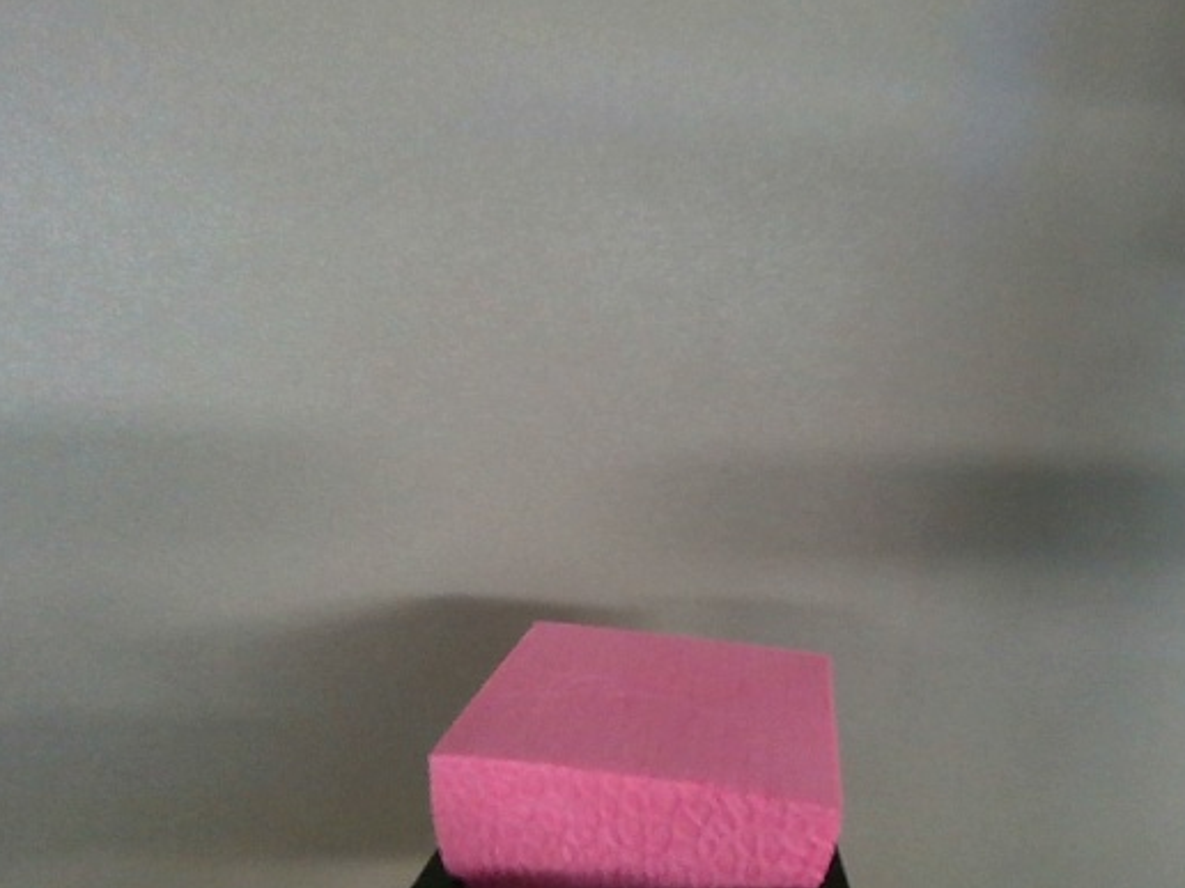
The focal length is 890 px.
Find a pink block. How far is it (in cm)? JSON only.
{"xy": [637, 783], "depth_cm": 12.1}
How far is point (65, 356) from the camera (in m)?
0.21
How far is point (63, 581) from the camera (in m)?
0.21
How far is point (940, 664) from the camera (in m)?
0.28
